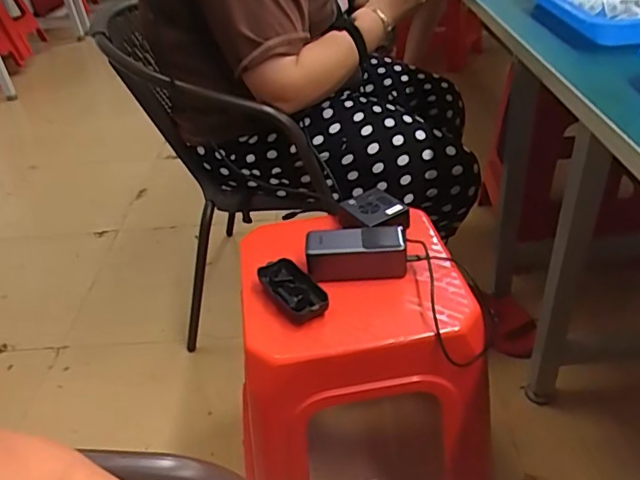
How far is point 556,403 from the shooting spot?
1116 millimetres

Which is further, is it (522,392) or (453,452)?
(522,392)

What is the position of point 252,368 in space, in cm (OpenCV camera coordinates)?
(-8.0, 15.1, 64.9)

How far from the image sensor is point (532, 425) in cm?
108.4

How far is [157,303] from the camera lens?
1501 mm

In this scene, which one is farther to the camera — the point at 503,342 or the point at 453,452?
the point at 503,342

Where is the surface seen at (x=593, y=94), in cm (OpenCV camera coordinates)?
(25.3, -13.5, 51.5)

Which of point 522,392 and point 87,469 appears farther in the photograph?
point 522,392

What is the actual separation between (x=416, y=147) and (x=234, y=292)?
2.842 ft

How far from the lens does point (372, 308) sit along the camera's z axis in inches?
27.54

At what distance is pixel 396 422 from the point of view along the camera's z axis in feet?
3.517

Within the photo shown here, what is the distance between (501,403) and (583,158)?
55.6 centimetres

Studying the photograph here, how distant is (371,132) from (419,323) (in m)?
0.468

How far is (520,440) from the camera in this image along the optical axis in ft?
3.473

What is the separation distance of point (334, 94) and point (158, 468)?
79.5 centimetres

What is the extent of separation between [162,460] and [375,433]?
75.9 centimetres

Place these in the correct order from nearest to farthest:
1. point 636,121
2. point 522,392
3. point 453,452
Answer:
point 636,121
point 453,452
point 522,392

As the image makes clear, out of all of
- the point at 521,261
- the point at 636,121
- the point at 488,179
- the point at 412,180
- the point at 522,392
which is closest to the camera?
the point at 636,121

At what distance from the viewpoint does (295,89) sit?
3.065ft

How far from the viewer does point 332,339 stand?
657mm

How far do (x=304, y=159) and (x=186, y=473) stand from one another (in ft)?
2.365

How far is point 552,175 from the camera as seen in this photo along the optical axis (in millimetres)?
1299

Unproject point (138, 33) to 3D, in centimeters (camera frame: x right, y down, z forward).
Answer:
(-37.3, -42.4, 112.8)
